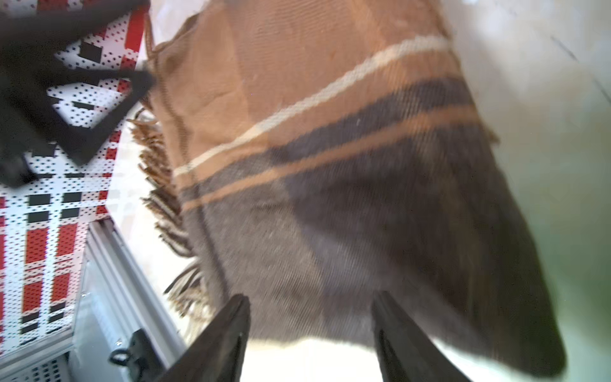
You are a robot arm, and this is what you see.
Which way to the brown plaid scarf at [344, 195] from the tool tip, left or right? right
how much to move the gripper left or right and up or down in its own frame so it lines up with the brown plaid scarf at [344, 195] 0.021 m right, 0.032 m up
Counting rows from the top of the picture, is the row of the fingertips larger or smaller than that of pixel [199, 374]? smaller
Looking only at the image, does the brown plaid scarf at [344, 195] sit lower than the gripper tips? no
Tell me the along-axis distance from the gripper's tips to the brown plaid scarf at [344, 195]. 0.043 m
